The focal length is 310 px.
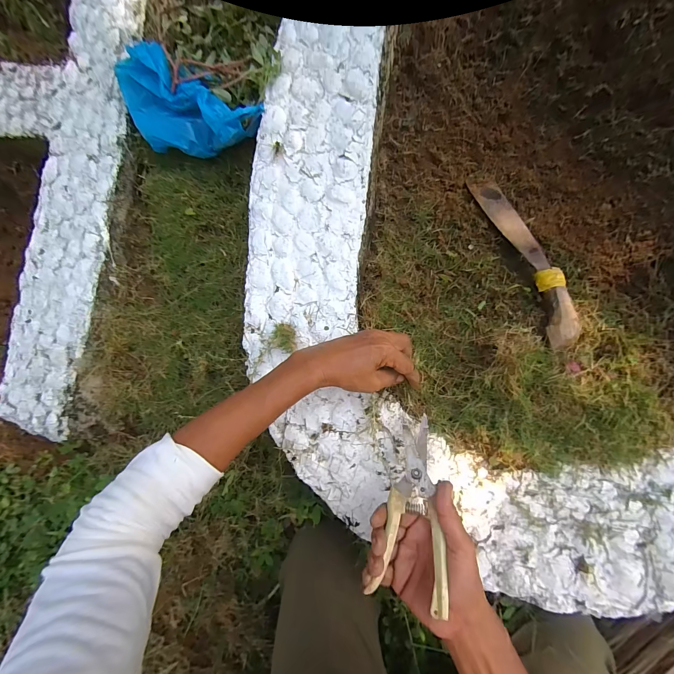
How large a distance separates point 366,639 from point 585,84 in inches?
36.28

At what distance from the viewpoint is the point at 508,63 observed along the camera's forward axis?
0.560 m

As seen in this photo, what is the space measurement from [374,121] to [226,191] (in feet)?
0.911

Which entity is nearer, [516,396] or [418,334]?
[516,396]

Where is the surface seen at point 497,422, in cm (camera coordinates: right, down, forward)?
(19.2, 10.3, 37.1)

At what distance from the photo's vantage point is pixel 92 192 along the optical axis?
0.537 metres

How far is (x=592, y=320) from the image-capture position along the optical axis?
41.3 centimetres

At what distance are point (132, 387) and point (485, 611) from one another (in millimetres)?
596

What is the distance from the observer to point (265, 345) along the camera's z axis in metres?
0.430

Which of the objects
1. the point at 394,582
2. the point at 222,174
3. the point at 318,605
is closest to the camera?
the point at 394,582

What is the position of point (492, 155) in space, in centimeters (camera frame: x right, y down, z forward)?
(27.8, -32.5, 55.4)

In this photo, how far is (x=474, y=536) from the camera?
0.366m

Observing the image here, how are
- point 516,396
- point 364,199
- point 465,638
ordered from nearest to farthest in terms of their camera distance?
point 465,638, point 516,396, point 364,199

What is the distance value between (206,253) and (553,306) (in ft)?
1.825

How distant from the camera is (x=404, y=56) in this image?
0.531 m

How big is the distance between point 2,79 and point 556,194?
3.477ft

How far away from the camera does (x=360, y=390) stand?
33.4 centimetres

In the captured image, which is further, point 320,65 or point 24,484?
point 24,484

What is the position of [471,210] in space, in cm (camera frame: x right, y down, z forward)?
(22.0, -20.7, 50.7)

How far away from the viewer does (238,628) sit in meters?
0.574

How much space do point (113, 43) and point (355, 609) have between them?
1.012 metres

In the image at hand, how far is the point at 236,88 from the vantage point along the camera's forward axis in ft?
1.584

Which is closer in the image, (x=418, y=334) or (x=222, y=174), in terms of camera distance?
(x=418, y=334)
